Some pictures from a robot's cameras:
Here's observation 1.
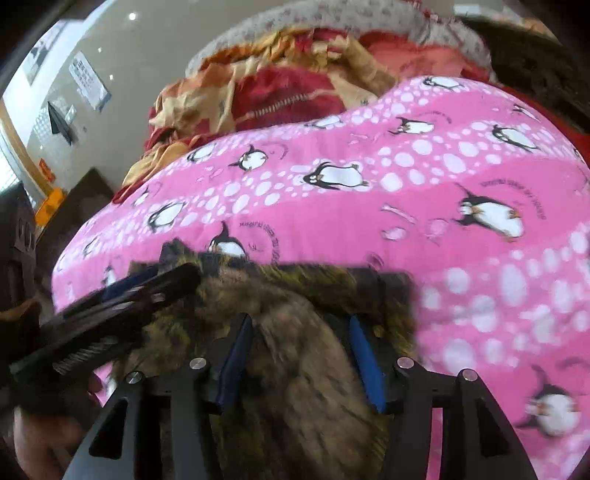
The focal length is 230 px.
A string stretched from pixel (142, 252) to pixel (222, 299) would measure 14.7 cm.
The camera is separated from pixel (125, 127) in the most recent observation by 91.3 cm.
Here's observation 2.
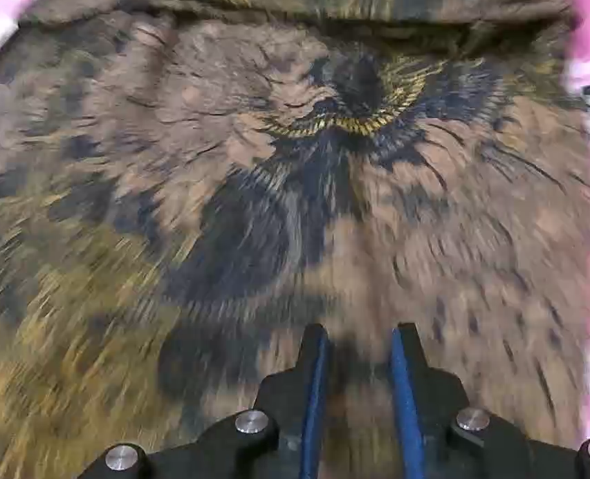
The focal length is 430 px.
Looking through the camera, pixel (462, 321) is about 11.6 cm away.
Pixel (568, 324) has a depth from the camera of 10.5 cm.
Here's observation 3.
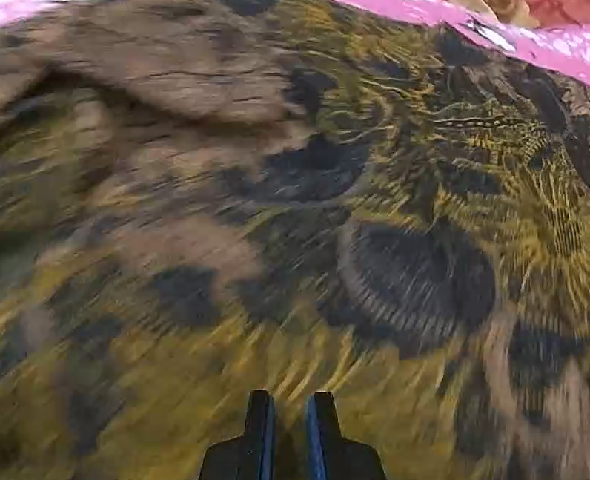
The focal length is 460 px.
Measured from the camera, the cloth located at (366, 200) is 16.7 cm away.
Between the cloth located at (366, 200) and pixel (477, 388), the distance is 7.7 cm.
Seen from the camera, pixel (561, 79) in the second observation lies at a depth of 14.9 cm.
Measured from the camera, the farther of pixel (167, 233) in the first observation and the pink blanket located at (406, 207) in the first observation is pixel (167, 233) in the first observation.
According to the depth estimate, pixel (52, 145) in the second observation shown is 20.5 cm from the camera.
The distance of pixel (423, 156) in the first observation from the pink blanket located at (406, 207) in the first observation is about 6.6 cm.
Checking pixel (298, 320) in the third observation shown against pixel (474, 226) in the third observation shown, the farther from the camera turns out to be pixel (474, 226) in the third observation shown.
